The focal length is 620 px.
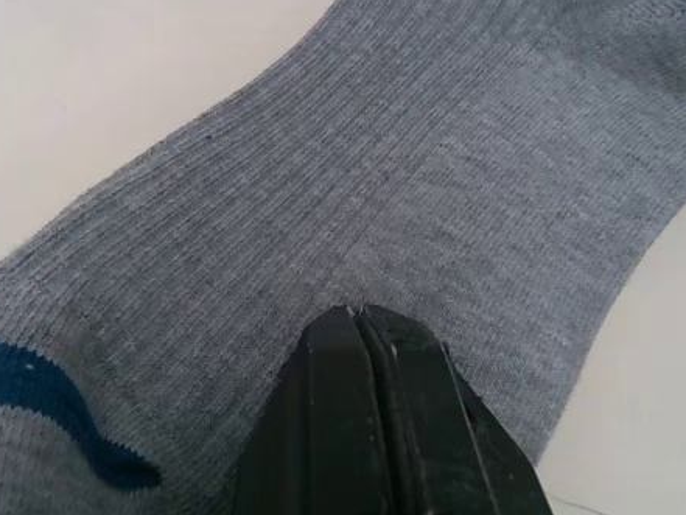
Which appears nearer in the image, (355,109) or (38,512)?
(38,512)

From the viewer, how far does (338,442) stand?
61 mm

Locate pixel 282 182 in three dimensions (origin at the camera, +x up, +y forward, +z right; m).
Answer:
(0.012, 0.101, -0.010)

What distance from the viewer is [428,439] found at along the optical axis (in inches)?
2.44

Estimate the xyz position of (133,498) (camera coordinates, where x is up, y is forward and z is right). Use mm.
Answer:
(-30, 75, -26)

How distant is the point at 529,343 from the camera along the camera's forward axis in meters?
0.096

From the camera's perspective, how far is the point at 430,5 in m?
0.121

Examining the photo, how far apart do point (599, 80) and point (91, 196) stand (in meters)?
0.095

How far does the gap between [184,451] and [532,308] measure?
5.6 centimetres

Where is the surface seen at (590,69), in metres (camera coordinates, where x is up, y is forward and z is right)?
(0.036, 0.122, 0.047)

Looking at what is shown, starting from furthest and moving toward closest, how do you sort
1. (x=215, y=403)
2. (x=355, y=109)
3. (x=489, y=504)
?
1. (x=355, y=109)
2. (x=215, y=403)
3. (x=489, y=504)

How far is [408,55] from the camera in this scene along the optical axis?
4.58 inches

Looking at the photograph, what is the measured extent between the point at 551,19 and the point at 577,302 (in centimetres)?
5.9

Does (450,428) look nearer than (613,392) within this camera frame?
Yes

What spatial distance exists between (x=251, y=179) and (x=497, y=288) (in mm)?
43

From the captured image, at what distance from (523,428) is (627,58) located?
0.250 ft

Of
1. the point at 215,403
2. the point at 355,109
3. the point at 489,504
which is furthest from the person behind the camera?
the point at 355,109

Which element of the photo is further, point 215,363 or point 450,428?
point 215,363

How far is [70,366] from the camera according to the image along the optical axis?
2.92 inches

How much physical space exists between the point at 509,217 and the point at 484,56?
0.114ft

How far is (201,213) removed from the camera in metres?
0.094

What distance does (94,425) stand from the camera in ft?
0.245

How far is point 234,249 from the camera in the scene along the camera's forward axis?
0.094 metres
